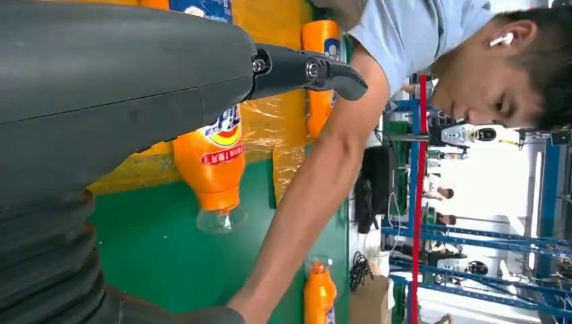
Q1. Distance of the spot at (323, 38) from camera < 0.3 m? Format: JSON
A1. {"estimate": false}

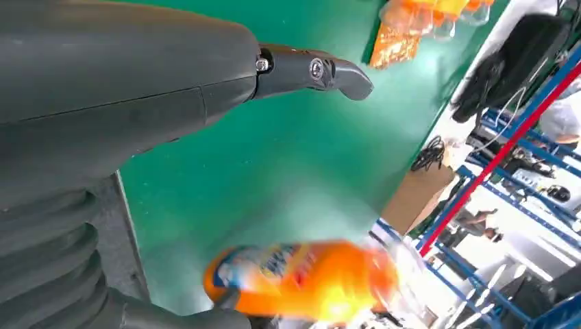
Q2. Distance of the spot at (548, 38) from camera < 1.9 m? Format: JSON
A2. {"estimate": true}

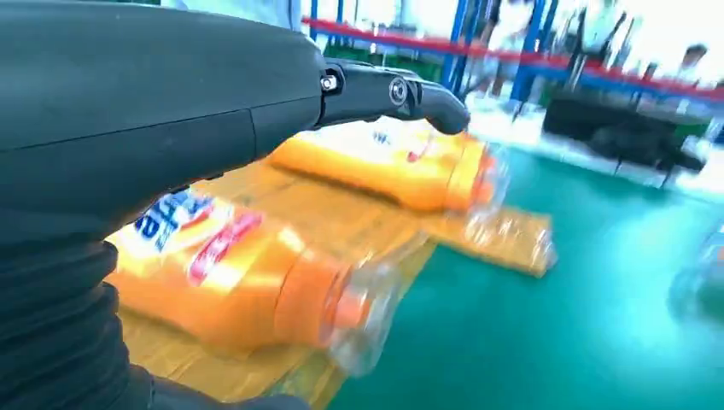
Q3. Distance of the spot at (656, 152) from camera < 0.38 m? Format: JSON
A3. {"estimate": false}

